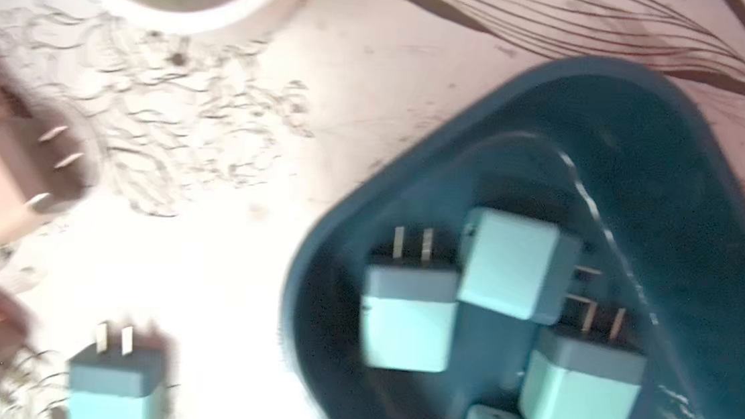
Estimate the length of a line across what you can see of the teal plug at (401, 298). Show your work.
True size ~ 4.2 cm
Edges: (361, 296), (456, 302)
Size in pixels = sqrt((456 - 361)**2 + (302 - 296)**2) = 95 px
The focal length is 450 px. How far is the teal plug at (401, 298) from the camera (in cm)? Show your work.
Distance from the camera = focal length * true size / size in pixels = 450 * 4.2 / 95 = 19.9 cm
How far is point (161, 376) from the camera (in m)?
0.233
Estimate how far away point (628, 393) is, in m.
0.206
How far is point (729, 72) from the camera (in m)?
0.206
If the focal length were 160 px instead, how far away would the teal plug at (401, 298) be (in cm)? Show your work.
Distance from the camera = focal length * true size / size in pixels = 160 * 4.2 / 95 = 7.1 cm
